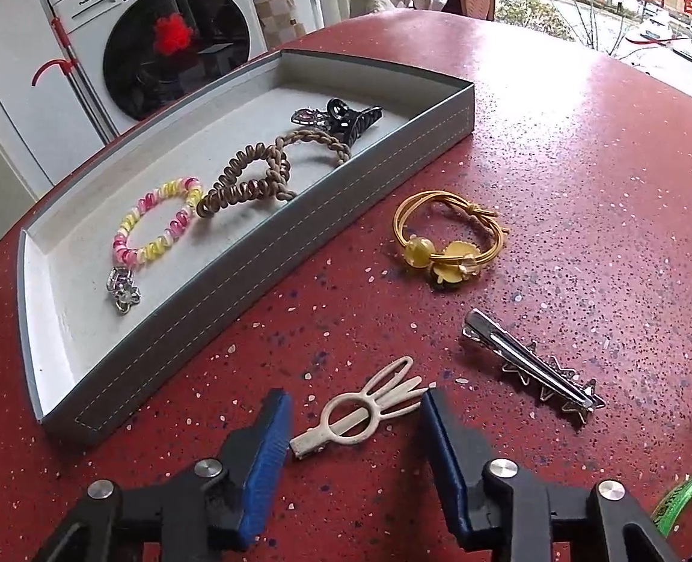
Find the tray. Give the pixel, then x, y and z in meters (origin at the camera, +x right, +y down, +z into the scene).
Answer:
(243, 276), at (-0.043, -0.002, 0.151)

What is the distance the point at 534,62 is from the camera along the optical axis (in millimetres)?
299

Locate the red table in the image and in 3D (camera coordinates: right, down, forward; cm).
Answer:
(623, 143), at (20.2, -10.5, 20.2)

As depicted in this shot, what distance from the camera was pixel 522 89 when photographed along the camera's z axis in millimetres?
262

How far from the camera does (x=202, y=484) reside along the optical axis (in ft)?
0.224

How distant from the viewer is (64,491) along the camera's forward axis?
0.121 metres

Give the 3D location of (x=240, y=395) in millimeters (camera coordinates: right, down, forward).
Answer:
(-43, 46, 141)

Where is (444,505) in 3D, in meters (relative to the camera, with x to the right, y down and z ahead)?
(0.023, 0.053, 0.074)

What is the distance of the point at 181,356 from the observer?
148 mm

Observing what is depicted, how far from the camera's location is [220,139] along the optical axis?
0.272 meters

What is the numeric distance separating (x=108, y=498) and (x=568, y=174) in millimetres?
253

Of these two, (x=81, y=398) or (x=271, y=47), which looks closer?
(x=81, y=398)

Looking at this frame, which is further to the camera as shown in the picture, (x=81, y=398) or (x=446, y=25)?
(x=446, y=25)

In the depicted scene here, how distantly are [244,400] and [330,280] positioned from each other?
0.214 ft

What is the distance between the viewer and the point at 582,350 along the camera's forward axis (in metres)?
0.125

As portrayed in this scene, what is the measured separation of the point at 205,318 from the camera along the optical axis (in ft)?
0.483

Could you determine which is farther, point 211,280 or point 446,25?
point 446,25

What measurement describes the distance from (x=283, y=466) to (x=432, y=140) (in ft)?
0.587

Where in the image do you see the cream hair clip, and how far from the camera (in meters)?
(361, 412), 0.124 meters

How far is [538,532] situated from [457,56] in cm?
39.7
